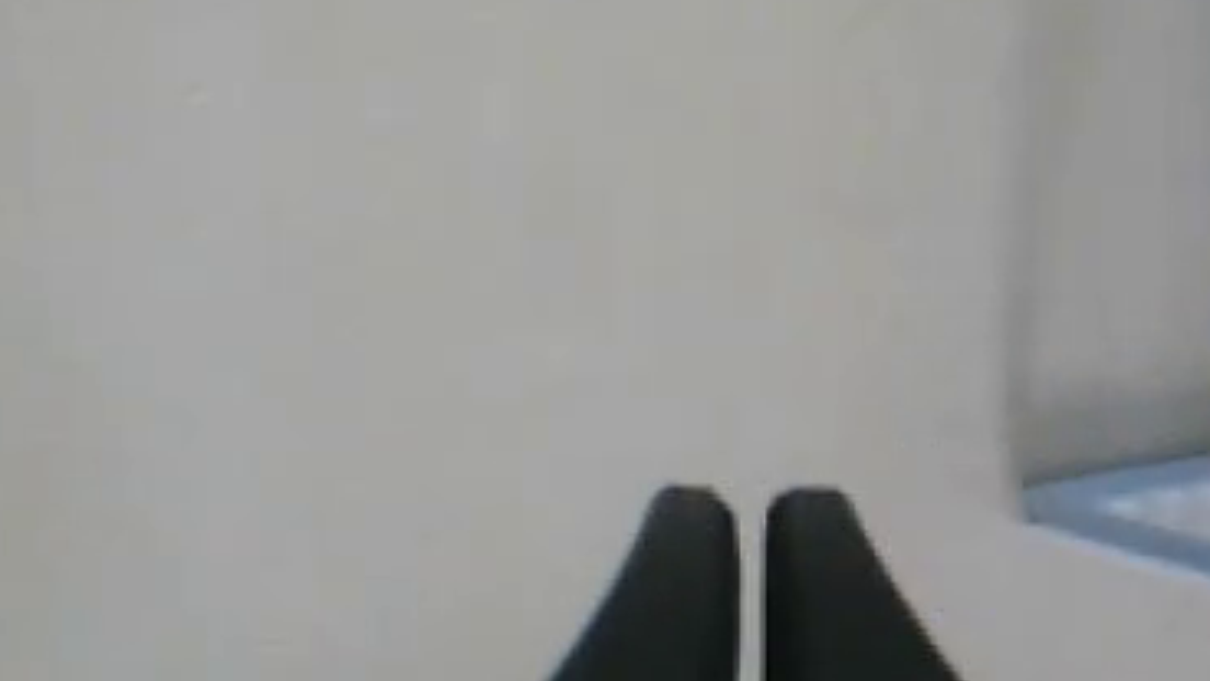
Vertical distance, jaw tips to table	12.5cm.
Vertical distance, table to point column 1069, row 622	0.0cm.
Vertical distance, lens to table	21.6cm.
